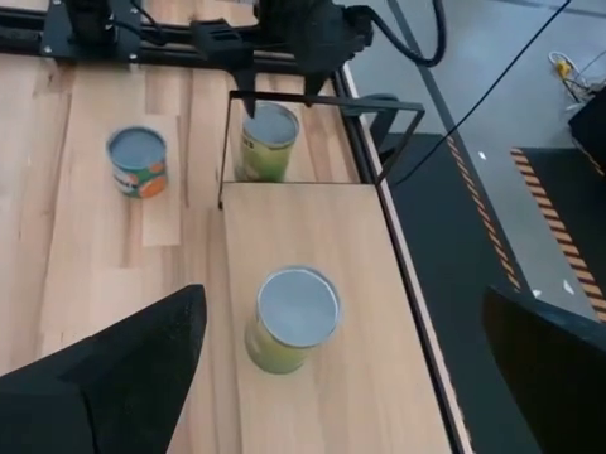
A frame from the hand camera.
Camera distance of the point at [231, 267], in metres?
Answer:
0.44
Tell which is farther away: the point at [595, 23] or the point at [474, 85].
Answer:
point at [595, 23]
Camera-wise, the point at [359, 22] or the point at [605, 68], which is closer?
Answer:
point at [359, 22]
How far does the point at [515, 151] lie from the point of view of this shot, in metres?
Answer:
2.11
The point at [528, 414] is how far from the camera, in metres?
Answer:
0.09
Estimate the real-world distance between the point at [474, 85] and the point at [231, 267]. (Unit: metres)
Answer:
2.30
